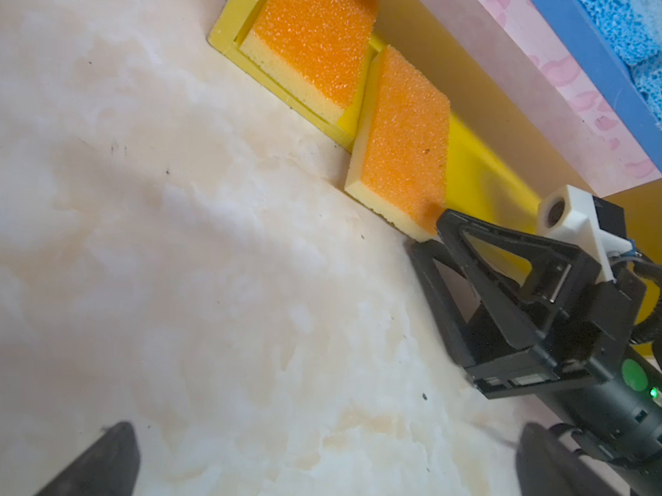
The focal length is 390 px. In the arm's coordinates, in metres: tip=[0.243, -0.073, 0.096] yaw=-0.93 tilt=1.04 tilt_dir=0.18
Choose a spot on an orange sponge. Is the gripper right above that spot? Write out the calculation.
Orange sponge: at (309, 34)
Going straight down, the gripper lands at: (186, 433)
Gap right in the picture ≈ 0.033 m
Gap up in the picture ≈ 0.195 m
Picture right, in the arm's axes = (cos(yaw), sin(yaw)) = (cos(-0.93), sin(-0.93)) = (0.598, -0.802)
Picture up, in the arm's axes = (-sin(yaw), cos(yaw)) = (0.802, 0.598)
Move = gap right * picture right + gap up * picture up = 0.033 * (0.598, -0.802) + 0.195 * (0.802, 0.598) = (0.176, 0.090) m
Goal = tip + move = (0.243, -0.073) + (0.176, 0.090) = (0.419, 0.017) m
Distance to move = sqrt(0.176^2 + 0.090^2) = 0.198 m
Lined up (within 0.02 m)? 0.198 >= 0.02, so no
